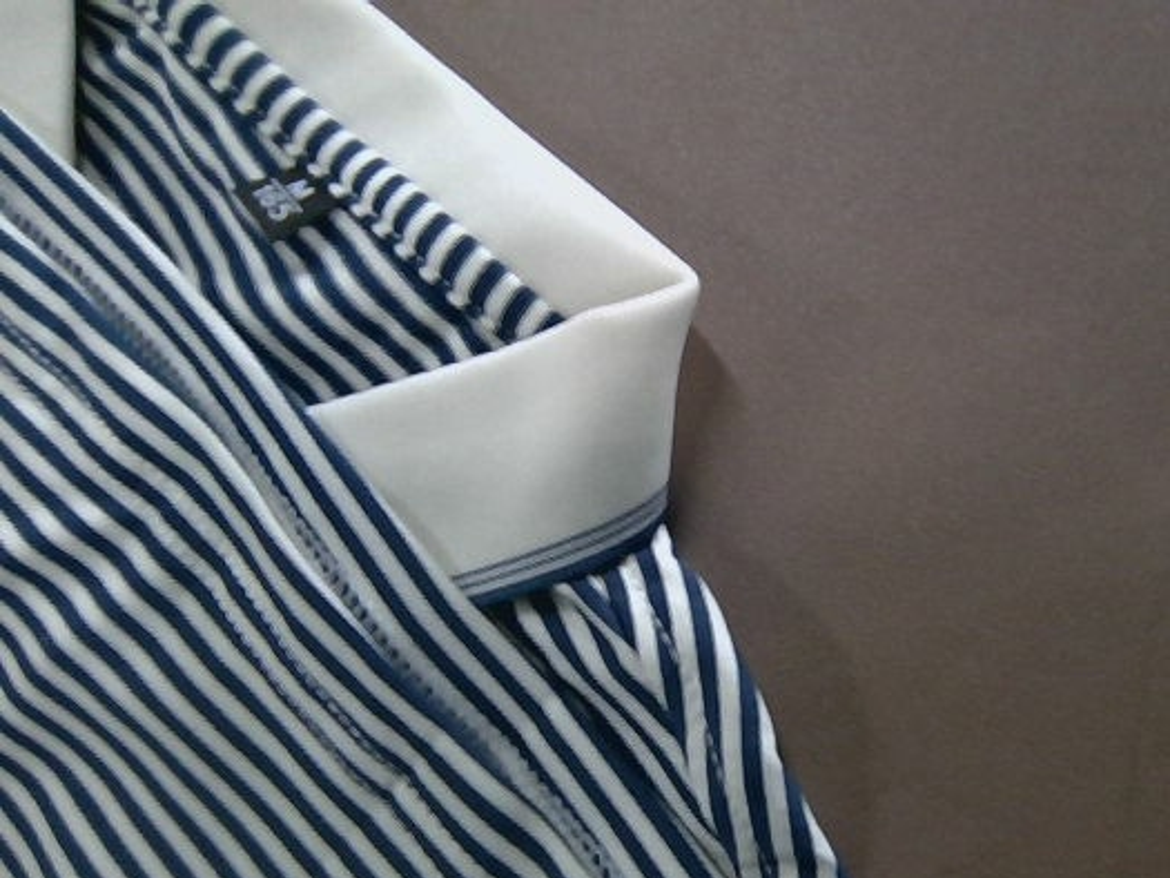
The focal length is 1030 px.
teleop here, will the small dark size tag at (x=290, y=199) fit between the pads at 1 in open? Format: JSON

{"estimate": true}

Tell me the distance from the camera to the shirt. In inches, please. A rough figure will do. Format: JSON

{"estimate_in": 7}

